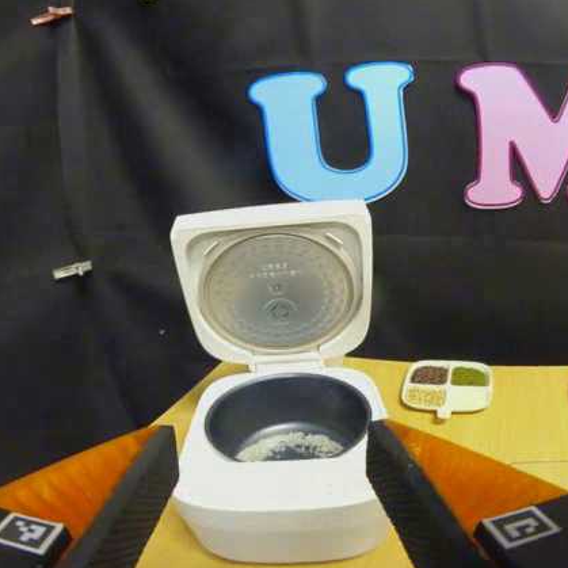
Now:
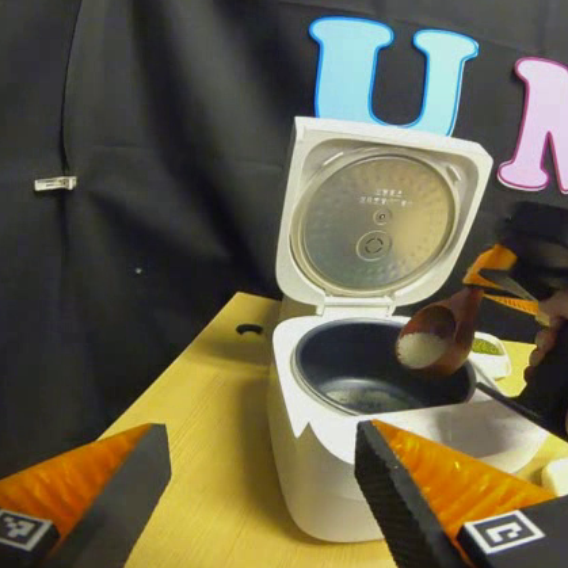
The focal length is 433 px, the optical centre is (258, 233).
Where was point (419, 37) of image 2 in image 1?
[351, 75]
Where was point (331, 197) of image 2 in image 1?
[222, 279]
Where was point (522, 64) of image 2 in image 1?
[465, 75]
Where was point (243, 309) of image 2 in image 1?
hidden
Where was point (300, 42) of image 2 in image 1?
[245, 108]
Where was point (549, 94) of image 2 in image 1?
[503, 100]
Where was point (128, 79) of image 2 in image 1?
[114, 168]
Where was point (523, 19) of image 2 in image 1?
[456, 25]
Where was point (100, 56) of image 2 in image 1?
[87, 152]
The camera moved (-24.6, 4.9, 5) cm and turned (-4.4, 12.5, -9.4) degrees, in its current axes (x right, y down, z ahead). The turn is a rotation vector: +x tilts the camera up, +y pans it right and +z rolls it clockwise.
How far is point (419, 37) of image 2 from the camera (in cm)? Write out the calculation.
In image 1: (351, 75)
Lens distortion: too large to triangulate
Depth ≈ 73.0 cm
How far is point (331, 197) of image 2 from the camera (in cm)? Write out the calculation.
In image 1: (222, 279)
Lens distortion: too large to triangulate
Depth ≈ 46.8 cm
